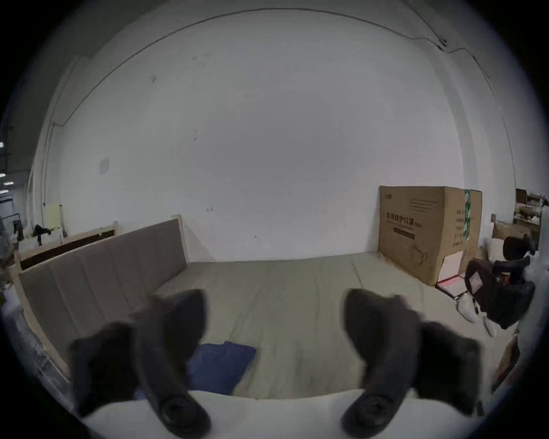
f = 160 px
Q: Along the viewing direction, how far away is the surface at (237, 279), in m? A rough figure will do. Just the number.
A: 0.88
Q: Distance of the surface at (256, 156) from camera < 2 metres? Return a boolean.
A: true
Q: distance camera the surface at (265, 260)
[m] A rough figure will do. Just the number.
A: 1.14
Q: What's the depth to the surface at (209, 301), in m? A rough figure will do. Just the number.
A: 0.66
